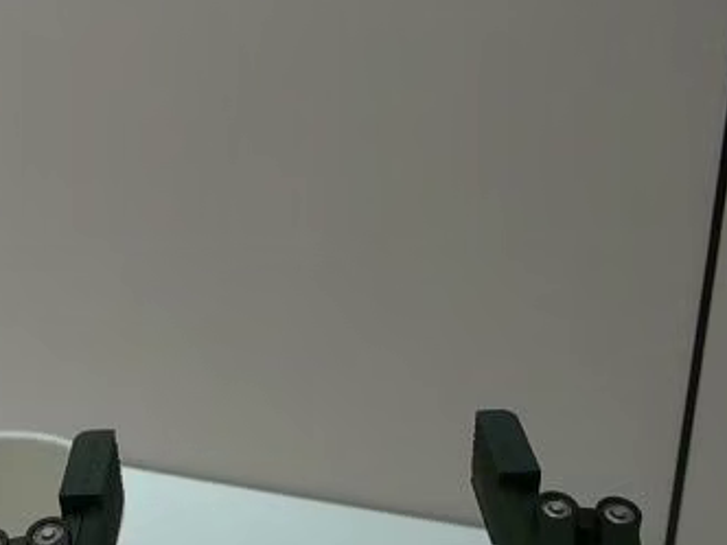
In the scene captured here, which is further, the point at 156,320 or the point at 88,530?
the point at 156,320

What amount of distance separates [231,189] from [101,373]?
0.133m

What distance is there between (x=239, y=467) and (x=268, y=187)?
0.512 ft

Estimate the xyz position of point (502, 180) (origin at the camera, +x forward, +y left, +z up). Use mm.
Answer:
(363, -57, 39)

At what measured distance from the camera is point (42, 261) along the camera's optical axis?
16.85 inches

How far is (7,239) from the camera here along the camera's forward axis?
0.428 meters

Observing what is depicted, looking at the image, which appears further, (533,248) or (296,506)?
(296,506)

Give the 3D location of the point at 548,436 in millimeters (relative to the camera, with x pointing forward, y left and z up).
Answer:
(408, -83, -73)

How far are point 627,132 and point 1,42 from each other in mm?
281

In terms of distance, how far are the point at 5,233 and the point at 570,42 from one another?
0.940 feet

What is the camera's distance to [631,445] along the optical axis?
1.316ft

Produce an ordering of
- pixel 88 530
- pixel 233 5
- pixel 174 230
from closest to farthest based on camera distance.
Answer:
1. pixel 88 530
2. pixel 233 5
3. pixel 174 230

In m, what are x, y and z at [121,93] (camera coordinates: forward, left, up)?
(0.382, 0.111, 0.082)

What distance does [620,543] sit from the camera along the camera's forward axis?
0.472ft

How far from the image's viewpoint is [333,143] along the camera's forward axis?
37.1 centimetres

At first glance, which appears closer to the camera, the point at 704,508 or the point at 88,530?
the point at 88,530

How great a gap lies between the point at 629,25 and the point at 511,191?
0.261ft

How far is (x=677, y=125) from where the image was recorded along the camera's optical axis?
340 millimetres

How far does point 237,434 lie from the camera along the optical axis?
446 millimetres

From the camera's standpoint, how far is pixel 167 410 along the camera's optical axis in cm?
44.9

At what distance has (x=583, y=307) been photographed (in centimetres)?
37.9

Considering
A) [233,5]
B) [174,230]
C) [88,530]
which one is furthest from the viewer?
[174,230]

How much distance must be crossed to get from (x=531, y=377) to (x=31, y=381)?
0.861 ft
